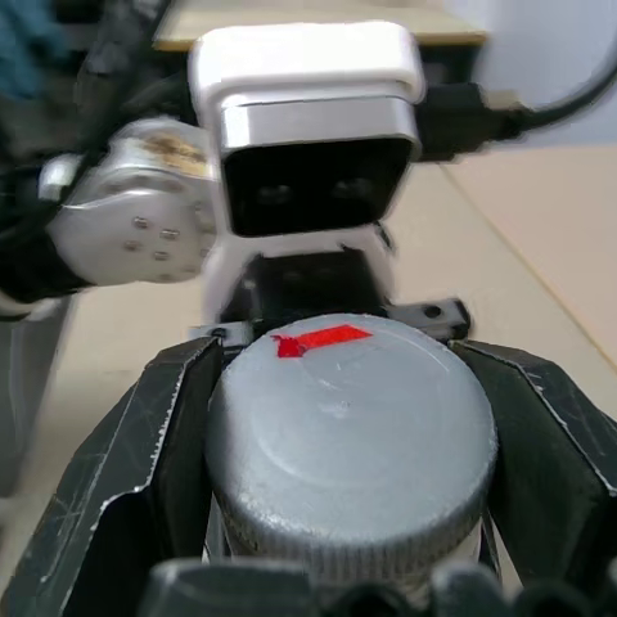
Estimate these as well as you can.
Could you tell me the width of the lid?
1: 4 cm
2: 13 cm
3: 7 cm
1
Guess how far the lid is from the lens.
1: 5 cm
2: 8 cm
2
